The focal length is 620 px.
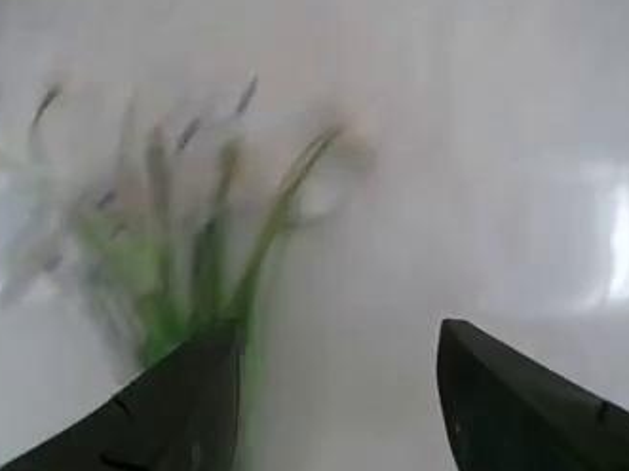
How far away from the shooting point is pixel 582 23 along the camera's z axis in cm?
22.4

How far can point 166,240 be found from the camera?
0.797 feet

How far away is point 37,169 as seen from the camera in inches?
10.25

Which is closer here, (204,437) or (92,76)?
(204,437)

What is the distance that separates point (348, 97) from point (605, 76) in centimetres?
9.1

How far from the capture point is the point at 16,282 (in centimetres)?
25.6

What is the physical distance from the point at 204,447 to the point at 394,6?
0.671 feet

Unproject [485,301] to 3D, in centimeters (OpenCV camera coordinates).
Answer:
(6.0, 2.3, 21.8)

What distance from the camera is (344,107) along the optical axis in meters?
0.24

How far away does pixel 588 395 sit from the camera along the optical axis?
3.06 inches

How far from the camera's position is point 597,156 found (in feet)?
0.71

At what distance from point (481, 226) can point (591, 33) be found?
0.08 meters

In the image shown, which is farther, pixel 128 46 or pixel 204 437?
pixel 128 46

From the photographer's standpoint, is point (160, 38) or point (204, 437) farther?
point (160, 38)

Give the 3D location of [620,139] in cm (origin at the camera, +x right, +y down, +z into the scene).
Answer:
(10.5, -3.3, 21.6)

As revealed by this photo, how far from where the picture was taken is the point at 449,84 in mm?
230

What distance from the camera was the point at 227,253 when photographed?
0.24 m

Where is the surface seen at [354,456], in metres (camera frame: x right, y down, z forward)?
(0.014, 0.080, 0.220)

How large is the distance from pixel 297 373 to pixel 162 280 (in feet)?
0.21

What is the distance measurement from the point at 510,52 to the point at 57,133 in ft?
0.62

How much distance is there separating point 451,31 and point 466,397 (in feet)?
0.58
